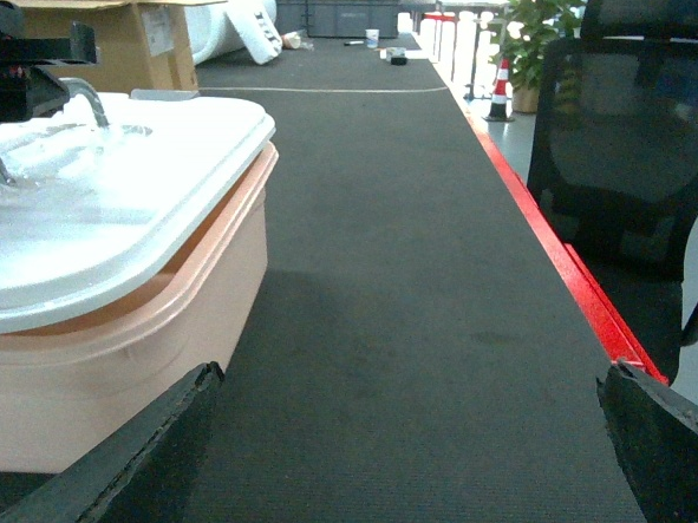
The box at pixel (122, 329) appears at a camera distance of 22cm.
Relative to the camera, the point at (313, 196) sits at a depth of 76cm.
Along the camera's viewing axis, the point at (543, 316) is 48cm out.
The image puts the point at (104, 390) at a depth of 25cm.
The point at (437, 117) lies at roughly 118cm from the camera.
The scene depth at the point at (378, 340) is 45cm.
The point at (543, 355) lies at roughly 42cm from the camera.
